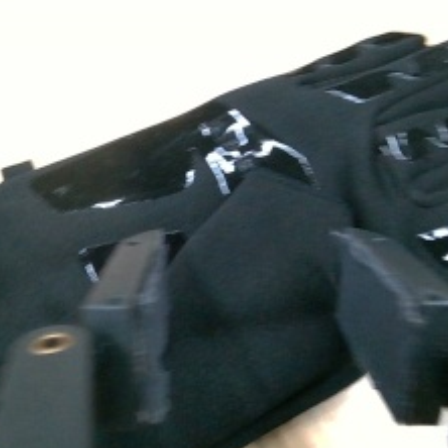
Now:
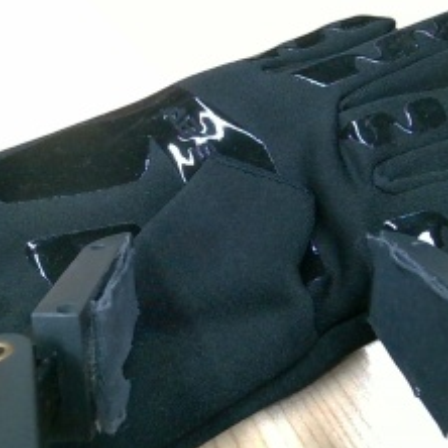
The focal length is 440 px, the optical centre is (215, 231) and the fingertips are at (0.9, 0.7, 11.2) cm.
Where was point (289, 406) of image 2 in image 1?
[332, 409]
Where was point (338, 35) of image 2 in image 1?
[372, 51]
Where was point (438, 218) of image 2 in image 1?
out of view
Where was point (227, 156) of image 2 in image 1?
[268, 169]
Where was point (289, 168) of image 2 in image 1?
[327, 182]
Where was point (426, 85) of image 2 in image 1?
out of view
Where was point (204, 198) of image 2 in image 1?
[247, 210]
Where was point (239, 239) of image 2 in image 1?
[280, 249]
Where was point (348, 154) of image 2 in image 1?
[383, 168]
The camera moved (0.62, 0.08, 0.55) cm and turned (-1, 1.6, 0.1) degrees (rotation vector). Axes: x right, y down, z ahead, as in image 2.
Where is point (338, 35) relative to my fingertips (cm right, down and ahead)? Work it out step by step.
Match in image 1: (372, 51)
Lens distortion: small, but there's too little parallax to triangulate reliably
Estimated depth ≈ 16.1 cm
Right of the camera = (x − centre x) × depth / focal length = (338 − 215) × 16.1 / 440 = 4.5 cm
Down from the camera = (y − centre y) × depth / focal length = (35 − 231) × 16.1 / 440 = -7.2 cm
Offset = (right, down, depth) − fingertips = (4.5, -7.2, 16.1) − (0.9, 0.7, 11.2) = (3.6, -7.9, 4.9) cm
Would the fingertips close on that exact spot? no
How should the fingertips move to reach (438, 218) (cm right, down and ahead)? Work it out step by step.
Match in image 1: out of view, so can't triangulate
Estimated depth ≈ 11.7 cm
Right of the camera = (x − centre x) × depth / focal length = (438 − 215) × 11.7 / 440 = 5.9 cm
Down from the camera = (y − centre y) × depth / focal length = (218 − 231) × 11.7 / 440 = -0.3 cm
Offset = (right, down, depth) − fingertips = (5.9, -0.3, 11.7) − (0.9, 0.7, 11.2) = (5.0, -1.0, 0.5) cm
Would the fingertips close on that exact spot? no
